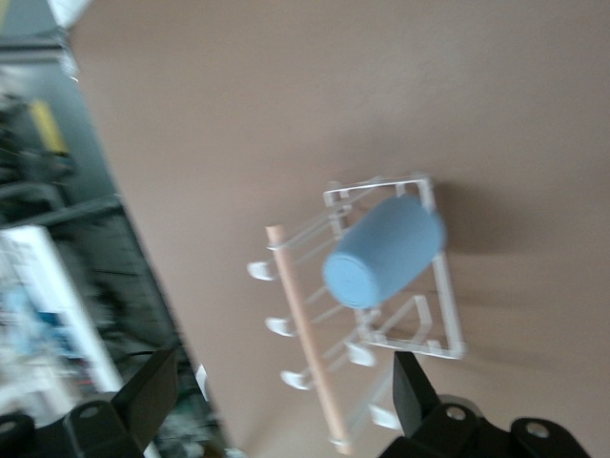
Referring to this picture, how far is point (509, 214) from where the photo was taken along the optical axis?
358 mm

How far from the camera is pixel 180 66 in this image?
572mm

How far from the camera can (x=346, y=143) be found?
44.2 cm

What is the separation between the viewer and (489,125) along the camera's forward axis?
33.9 cm

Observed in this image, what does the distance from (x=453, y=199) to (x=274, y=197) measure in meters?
0.27

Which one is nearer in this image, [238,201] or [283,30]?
[283,30]

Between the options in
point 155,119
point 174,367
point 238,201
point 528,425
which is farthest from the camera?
point 155,119

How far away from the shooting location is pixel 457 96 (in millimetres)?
346

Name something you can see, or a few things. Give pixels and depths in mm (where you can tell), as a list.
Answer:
- light-blue cup (383,253): 285 mm
- white wire cup holder (448,320)

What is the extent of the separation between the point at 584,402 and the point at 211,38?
630 millimetres

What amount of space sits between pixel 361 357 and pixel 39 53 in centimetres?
91.2

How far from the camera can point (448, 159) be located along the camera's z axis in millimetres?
374

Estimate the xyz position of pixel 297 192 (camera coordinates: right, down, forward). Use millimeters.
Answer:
(-14, -58, 523)

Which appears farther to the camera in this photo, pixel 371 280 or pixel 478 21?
pixel 478 21

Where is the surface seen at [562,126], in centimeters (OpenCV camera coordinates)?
(21.2, -8.9, 30.5)

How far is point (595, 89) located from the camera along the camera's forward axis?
0.28 meters

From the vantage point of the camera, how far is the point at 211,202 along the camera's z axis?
66.3 cm
